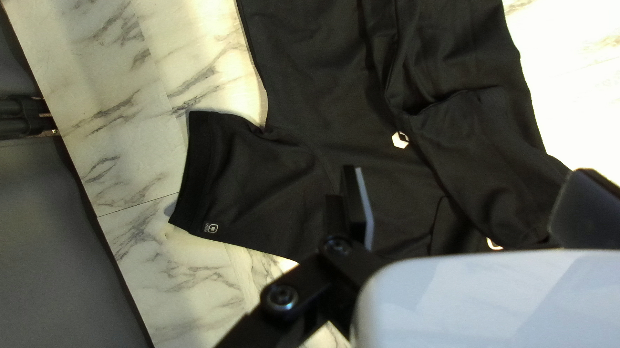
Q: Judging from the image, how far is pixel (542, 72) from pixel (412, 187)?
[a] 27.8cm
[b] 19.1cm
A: [b]
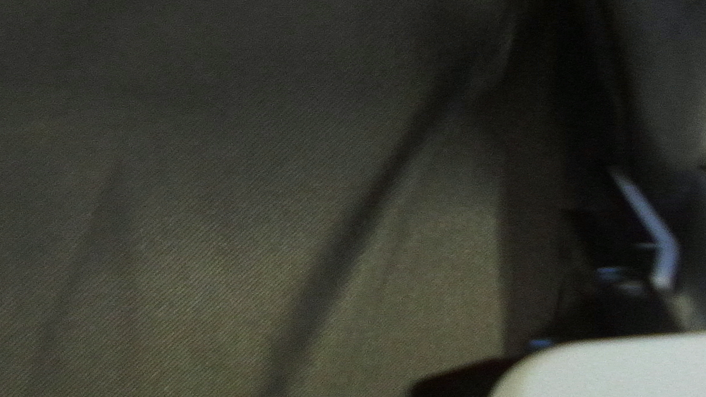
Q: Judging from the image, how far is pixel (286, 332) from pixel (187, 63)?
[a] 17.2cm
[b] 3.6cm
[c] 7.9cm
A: [c]
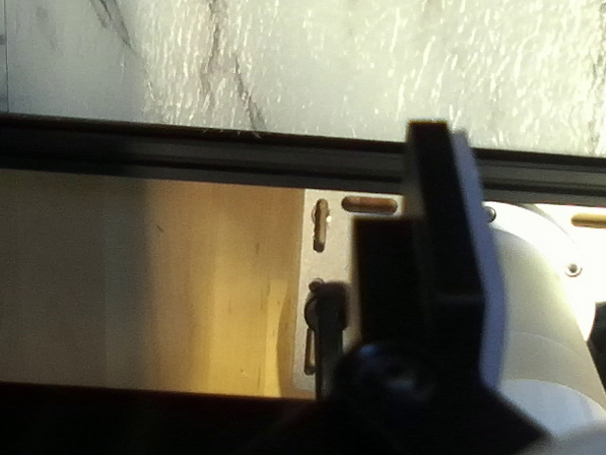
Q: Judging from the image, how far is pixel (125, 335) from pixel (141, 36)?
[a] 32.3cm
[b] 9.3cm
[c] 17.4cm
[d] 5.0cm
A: [c]
